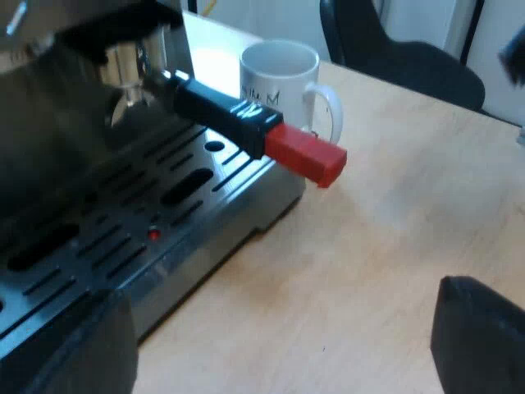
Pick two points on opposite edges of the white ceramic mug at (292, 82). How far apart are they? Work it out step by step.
Physical size ≈ 11.6 cm
Edge pixels: (241, 56), (340, 106)
Size in the image = √((340 - 241)² + (106 - 56)²) = 111 px
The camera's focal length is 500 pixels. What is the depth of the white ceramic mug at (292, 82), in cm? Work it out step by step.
Distance = focal length · physical size / size in the image = 500 · 11.6 / 111 = 52.3 cm
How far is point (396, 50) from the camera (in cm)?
117.8
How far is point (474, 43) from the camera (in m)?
1.404
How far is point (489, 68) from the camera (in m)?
1.419
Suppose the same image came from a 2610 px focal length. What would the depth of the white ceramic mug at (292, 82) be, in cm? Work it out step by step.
Distance = focal length · physical size / size in the image = 2610 · 11.6 / 111 = 272.8 cm
